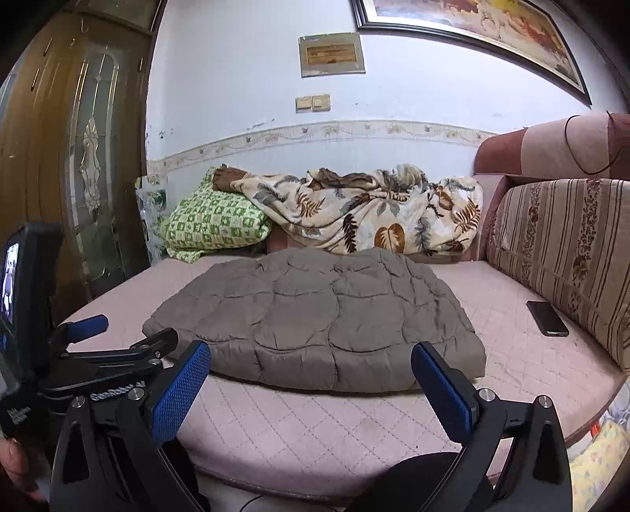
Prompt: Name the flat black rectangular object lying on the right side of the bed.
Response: It is a smartphone.

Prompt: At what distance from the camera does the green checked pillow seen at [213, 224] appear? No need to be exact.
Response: 856 mm.

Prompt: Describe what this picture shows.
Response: Two black gripper devices with blue pads are held in front of a bed with a folded grey quilt, a bunched-up blanket and pillows on it, against a white wall.

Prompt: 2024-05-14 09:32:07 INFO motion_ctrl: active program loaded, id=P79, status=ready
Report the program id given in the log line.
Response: The program id is P79.

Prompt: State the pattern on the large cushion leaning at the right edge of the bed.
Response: Stripes with dark floral bands

